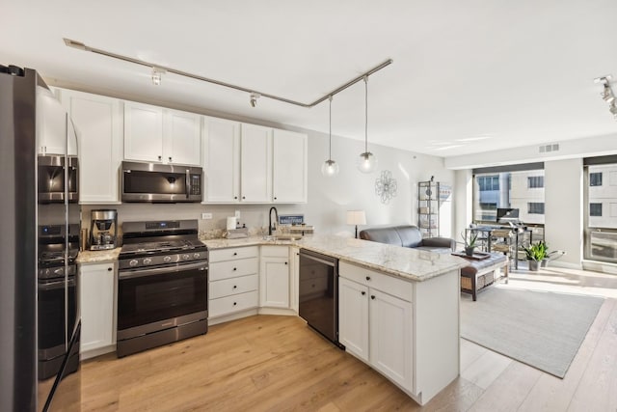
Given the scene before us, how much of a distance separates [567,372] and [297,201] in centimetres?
327

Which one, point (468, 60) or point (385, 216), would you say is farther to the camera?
point (385, 216)

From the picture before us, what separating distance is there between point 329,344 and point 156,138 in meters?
2.88

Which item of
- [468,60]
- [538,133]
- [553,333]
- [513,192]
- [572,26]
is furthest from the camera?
[513,192]

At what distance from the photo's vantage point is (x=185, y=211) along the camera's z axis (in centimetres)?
333

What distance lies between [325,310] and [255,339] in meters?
0.82

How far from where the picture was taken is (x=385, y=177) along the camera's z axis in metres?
5.65

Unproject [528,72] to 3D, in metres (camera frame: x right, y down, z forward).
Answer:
(2.07, -1.25, 2.45)

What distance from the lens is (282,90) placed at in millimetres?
2885

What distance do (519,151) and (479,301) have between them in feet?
12.3

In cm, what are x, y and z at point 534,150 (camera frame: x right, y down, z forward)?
(464, -115, 535)

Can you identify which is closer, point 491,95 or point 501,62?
point 501,62

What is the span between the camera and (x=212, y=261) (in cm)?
294

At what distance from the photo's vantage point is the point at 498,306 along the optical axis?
3.52 meters

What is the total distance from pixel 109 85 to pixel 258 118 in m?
1.75

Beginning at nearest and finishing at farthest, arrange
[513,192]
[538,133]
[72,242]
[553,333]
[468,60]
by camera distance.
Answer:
[72,242]
[468,60]
[553,333]
[538,133]
[513,192]

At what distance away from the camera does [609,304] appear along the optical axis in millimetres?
3594

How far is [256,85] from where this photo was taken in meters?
2.76

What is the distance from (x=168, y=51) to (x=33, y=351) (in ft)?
7.41

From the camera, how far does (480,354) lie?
247 cm

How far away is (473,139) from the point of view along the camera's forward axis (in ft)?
16.3

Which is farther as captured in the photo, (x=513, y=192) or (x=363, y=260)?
(x=513, y=192)

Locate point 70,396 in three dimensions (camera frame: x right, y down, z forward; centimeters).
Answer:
(-95, 76, 104)
